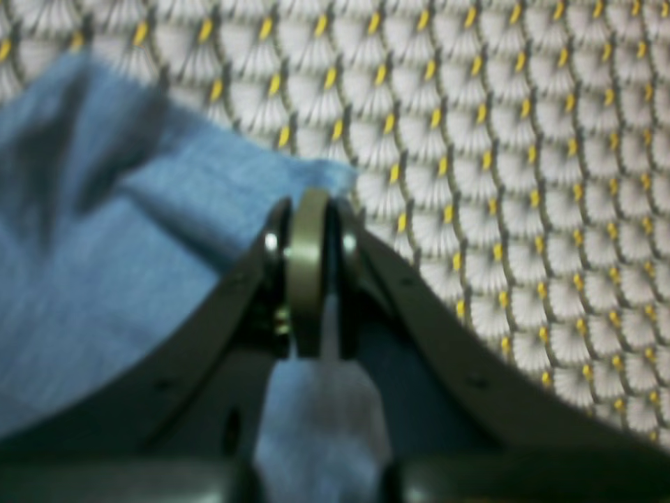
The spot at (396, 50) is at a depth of 0.20 meters.
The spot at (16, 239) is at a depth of 0.16 meters.
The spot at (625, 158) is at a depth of 0.24 meters.
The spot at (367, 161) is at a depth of 0.20 meters.
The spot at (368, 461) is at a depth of 0.21 meters.
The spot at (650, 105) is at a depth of 0.24 meters.
